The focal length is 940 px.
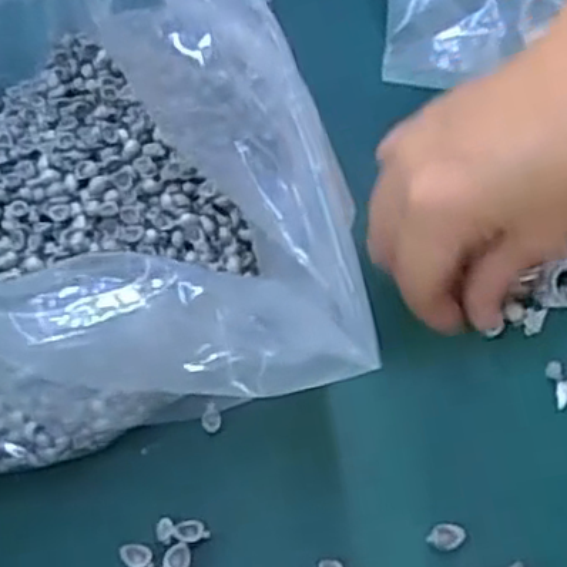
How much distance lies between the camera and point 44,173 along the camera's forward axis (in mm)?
416

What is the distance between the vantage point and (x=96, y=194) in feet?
1.339

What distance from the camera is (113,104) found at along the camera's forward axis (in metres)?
0.424

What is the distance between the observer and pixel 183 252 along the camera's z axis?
16.07 inches

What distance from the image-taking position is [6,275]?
0.398m

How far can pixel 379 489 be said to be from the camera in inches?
15.48

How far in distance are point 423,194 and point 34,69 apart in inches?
8.44

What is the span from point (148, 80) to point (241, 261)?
0.094 metres

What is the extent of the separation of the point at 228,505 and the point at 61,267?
123mm

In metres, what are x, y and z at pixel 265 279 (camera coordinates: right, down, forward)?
(-0.007, -0.001, 0.334)

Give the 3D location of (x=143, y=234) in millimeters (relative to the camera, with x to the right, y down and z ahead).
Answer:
(-61, -21, 405)

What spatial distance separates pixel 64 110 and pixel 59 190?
0.141 feet

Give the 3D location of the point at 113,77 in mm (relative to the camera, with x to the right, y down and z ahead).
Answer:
(-78, -95, 428)

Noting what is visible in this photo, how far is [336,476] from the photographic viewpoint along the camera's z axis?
395 millimetres

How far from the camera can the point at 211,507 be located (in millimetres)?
393

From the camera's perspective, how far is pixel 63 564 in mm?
384

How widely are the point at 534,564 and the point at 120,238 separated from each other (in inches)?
8.56
